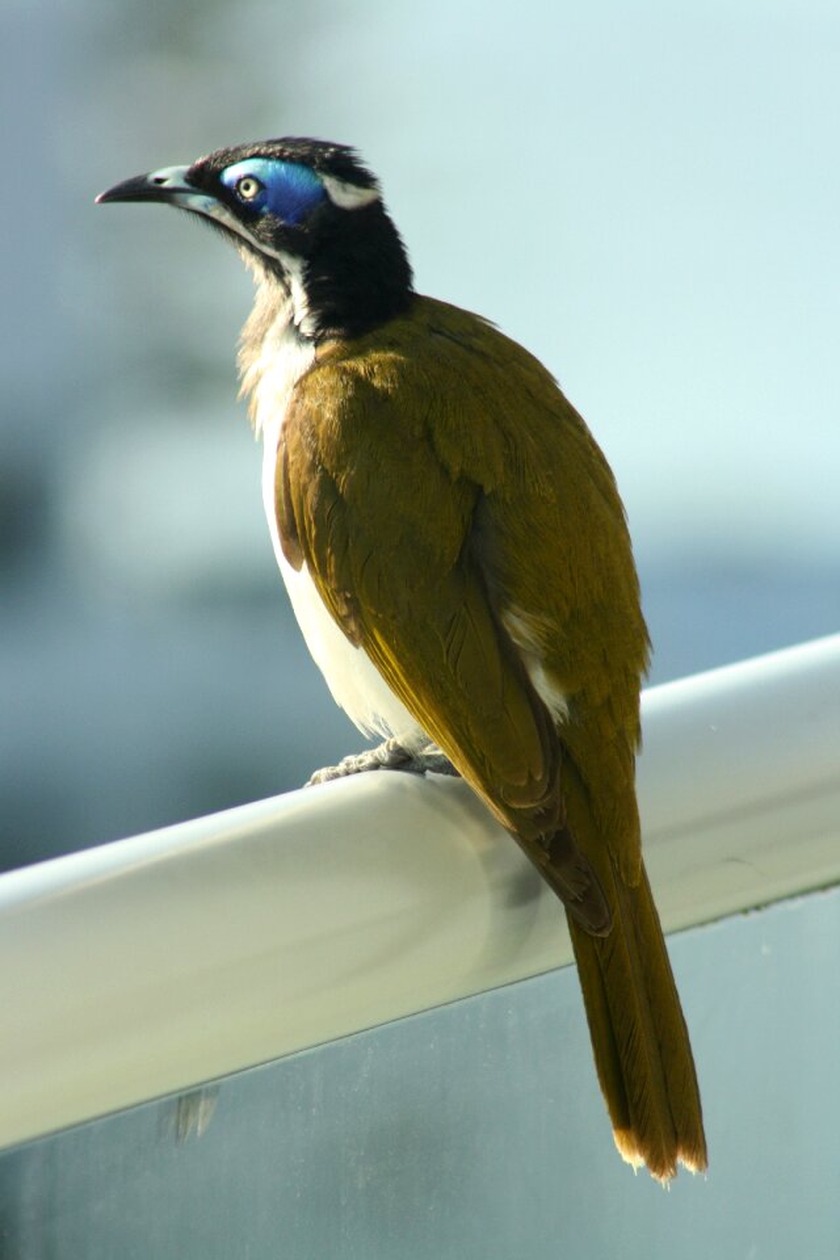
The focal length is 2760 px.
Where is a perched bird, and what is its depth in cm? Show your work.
Position in the image: (460, 572)
Edges: (271, 147), (704, 1163)
Size in pixels = √((704 - 271)² + (1163 - 147)²) = 1104 px
True size ≈ 25.5 cm
Distance = focal length · true size / size in pixels = 2760 · 25.5 / 1104 = 63.8 cm
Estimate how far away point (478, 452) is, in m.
0.642
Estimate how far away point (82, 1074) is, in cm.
43.9
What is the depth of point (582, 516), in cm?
63.6
